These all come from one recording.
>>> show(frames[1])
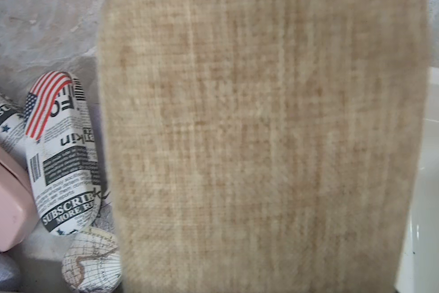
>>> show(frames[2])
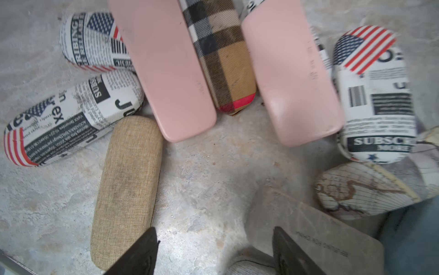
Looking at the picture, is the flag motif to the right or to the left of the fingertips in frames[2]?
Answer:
right
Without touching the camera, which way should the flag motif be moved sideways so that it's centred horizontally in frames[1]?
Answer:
right
